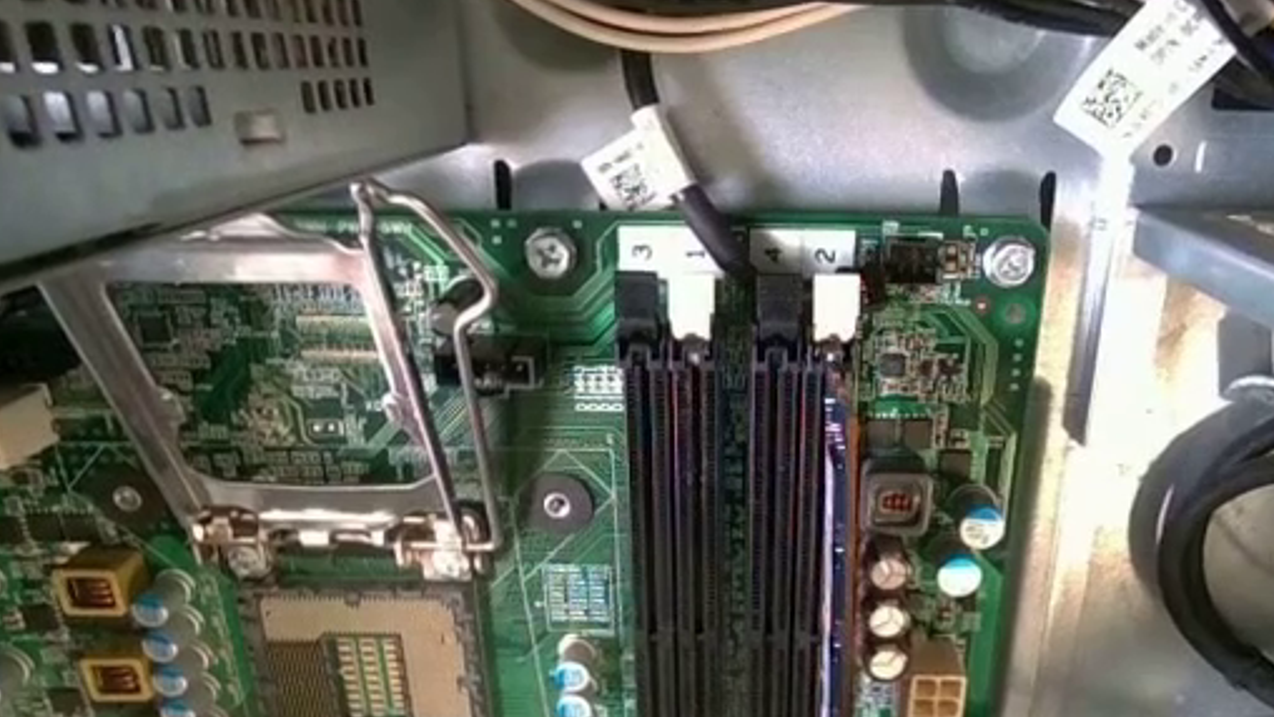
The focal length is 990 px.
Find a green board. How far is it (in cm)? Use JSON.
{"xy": [267, 364], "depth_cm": 16.2}
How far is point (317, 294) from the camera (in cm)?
15.7
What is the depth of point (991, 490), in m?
0.17
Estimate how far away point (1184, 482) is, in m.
0.19
